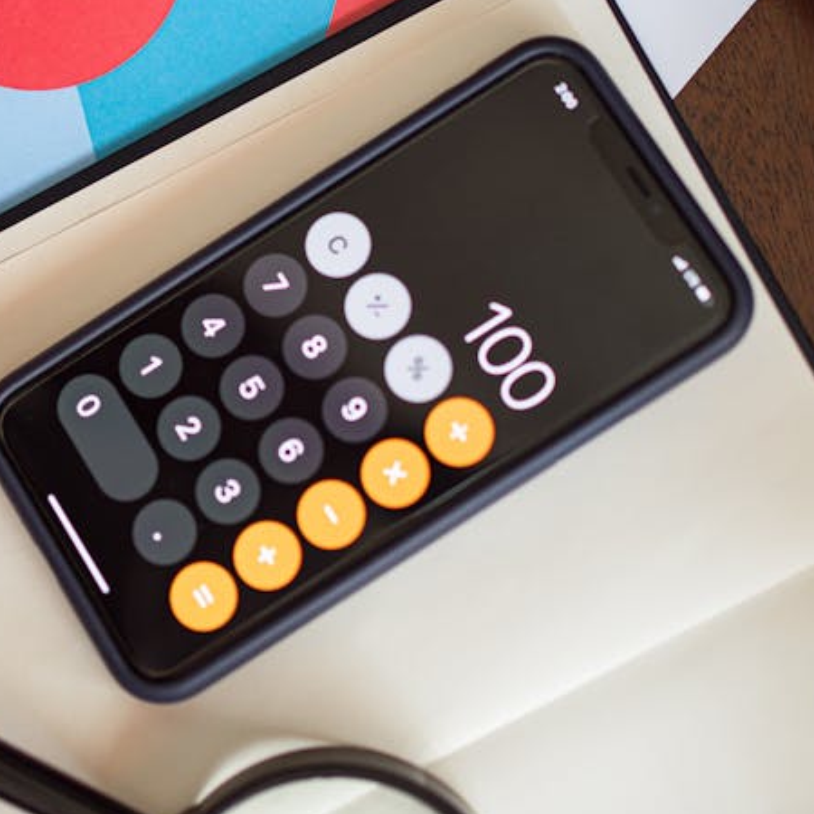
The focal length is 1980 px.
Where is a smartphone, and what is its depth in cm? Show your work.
Position in the image: (360, 369)
Opposite edges: (55, 565), (666, 169)
Apparent span = sqrt((666 - 55)^2 + (565 - 169)^2) = 728 px
Physical span ≈ 14.8 cm
Depth = focal length * physical span / apparent span = 1980 * 14.8 / 728 = 40.3 cm
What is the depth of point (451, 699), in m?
0.40
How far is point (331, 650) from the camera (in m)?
0.41
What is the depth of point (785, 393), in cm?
40.4
